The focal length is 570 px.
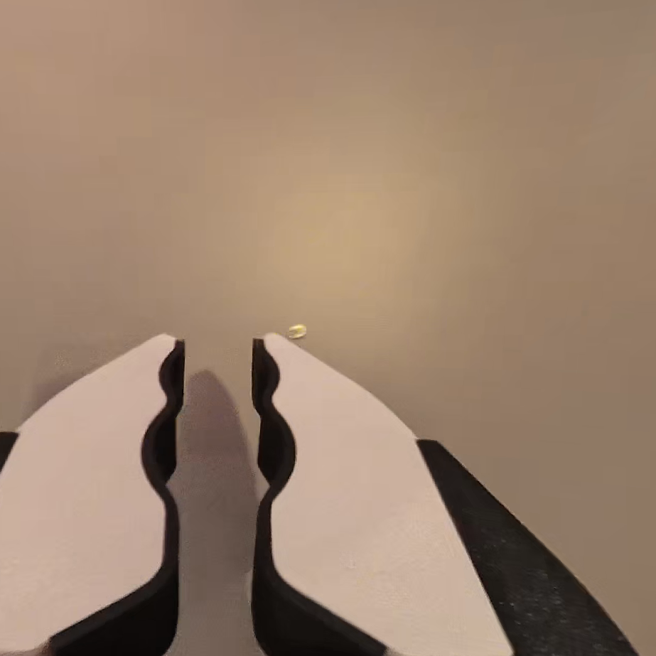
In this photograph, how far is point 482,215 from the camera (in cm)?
25.1

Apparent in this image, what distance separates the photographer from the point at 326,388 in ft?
0.356

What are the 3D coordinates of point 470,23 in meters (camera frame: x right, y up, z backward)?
(0.051, 0.116, -0.250)

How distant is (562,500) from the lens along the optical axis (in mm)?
256

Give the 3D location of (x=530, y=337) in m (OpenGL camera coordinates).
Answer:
(0.079, -0.007, -0.254)

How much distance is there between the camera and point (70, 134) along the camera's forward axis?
22.2cm

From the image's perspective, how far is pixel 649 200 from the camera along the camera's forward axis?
0.263 meters

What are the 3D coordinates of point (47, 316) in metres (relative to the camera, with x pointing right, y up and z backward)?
(-0.116, 0.004, -0.219)

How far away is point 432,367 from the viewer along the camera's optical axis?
0.812 ft

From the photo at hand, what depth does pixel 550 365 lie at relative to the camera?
25.6 cm

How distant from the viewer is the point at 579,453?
0.258 m

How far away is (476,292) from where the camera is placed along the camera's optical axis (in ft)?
0.822
